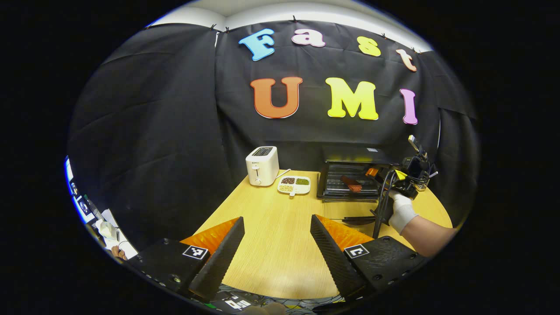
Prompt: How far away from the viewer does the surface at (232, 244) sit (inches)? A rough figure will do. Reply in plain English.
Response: The surface at (232, 244) lies at roughly 4 in from the camera.

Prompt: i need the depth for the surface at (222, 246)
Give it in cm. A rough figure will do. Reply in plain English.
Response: The distance from the camera to the surface at (222, 246) is 8 cm.

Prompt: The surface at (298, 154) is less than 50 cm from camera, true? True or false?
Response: false

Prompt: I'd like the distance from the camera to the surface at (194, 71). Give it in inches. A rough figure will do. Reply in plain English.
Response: Along the camera's viewing axis, the surface at (194, 71) is 21 in out.

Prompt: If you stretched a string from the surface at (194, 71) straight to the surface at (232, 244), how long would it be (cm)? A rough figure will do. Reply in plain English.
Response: The surface at (194, 71) and the surface at (232, 244) sit about 90 cm from each other.

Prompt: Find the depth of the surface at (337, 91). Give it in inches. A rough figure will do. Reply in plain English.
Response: From the lens, the surface at (337, 91) is about 27 in away.

